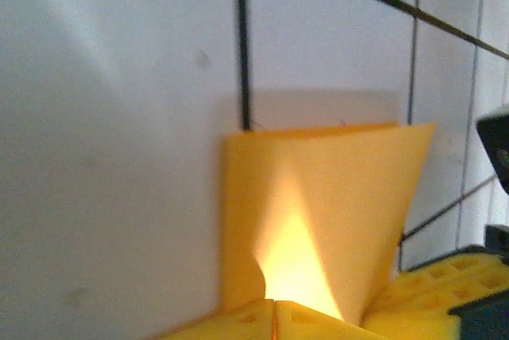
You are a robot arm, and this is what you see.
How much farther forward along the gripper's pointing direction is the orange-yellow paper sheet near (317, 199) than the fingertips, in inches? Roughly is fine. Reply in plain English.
The approach depth from the fingertips to the orange-yellow paper sheet near (317, 199) is about 1 inch.

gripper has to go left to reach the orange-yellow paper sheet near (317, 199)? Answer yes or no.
no

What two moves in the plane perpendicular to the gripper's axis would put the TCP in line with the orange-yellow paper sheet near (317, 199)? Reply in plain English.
The alignment correction needed for the orange-yellow paper sheet near (317, 199) in the gripper's frame is 14 mm right and 21 mm up.

